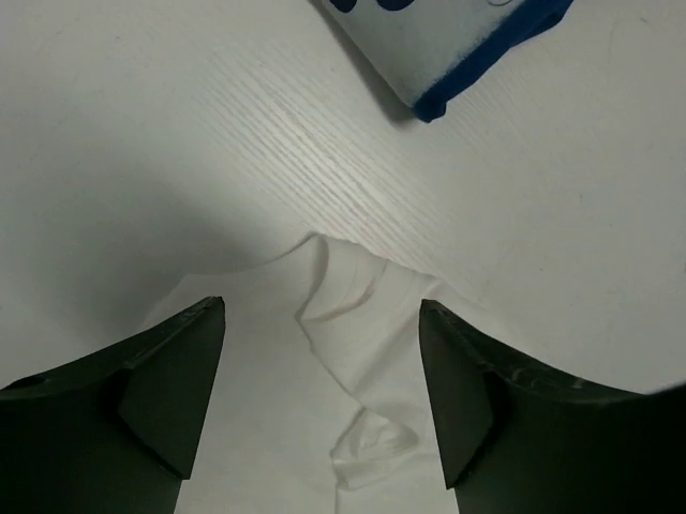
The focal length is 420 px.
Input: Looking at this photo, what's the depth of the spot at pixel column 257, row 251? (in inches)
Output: about 10.4 inches
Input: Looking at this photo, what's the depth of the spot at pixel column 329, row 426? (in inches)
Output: about 11.3 inches
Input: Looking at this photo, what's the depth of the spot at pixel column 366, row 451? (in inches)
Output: about 11.6 inches
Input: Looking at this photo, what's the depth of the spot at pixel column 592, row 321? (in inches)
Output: about 13.0 inches
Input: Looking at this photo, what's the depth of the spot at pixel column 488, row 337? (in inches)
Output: about 4.1 inches
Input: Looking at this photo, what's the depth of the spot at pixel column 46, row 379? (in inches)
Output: about 3.1 inches
